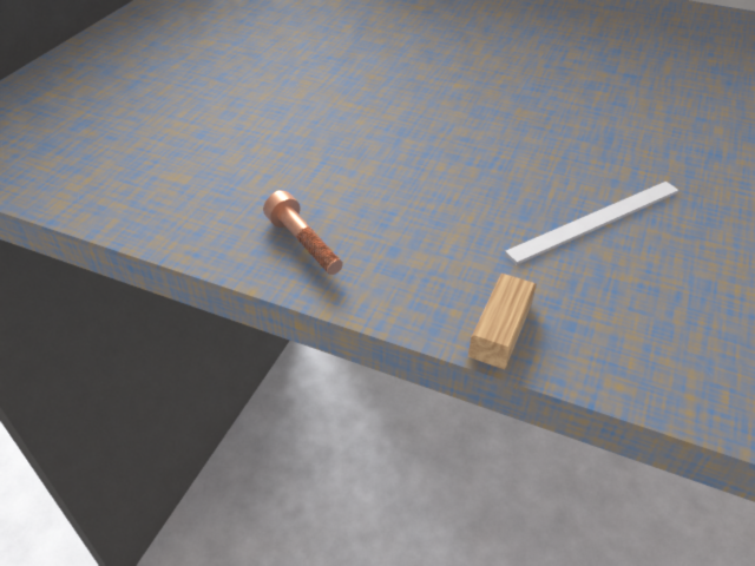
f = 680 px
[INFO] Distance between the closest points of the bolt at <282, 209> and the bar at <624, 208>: 10.9 centimeters
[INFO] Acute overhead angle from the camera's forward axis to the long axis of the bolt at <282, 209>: 35°
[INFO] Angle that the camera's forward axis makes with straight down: 45°
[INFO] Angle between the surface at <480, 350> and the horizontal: 90°
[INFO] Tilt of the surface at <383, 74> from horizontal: 0°
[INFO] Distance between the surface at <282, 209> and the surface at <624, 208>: 24.0 centimeters
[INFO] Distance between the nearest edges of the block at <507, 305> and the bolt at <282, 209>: 9.4 centimeters
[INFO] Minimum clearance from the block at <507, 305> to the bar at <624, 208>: 3.0 centimeters
